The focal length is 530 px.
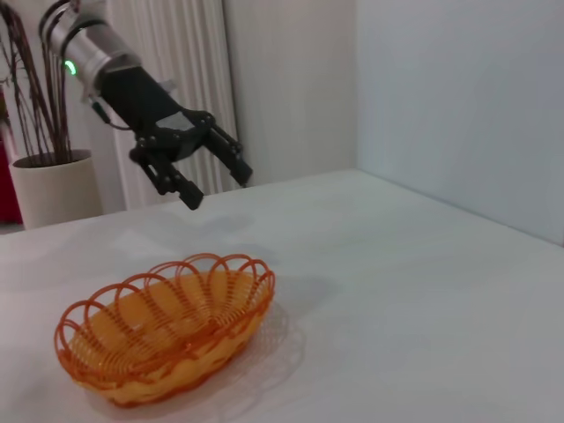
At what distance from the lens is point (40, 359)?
453 mm

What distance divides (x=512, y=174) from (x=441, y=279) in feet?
0.66

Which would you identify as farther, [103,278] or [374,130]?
[374,130]

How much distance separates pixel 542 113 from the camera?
593 millimetres

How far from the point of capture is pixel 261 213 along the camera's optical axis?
77.4 centimetres

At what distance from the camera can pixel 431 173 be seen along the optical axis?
0.79 metres

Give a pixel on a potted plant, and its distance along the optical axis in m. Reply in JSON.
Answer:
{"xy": [53, 185], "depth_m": 1.865}

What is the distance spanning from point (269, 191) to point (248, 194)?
3.3 centimetres

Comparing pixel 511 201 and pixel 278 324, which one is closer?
pixel 278 324

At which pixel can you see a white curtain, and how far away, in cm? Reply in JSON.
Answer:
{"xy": [177, 53], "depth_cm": 163.6}

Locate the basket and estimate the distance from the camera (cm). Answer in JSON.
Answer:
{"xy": [221, 308], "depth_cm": 47.0}

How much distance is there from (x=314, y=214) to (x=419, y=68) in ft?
0.84

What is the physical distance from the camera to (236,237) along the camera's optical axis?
0.69m

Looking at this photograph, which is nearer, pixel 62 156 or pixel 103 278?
pixel 103 278

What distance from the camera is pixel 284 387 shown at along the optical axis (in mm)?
399

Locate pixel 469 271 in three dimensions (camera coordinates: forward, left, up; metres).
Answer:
(0.559, -0.189, -0.062)

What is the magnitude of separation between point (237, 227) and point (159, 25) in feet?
3.51

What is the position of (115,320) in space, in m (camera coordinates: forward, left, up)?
(0.441, 0.142, -0.088)

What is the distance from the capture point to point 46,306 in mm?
544

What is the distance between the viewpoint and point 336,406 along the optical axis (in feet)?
1.22
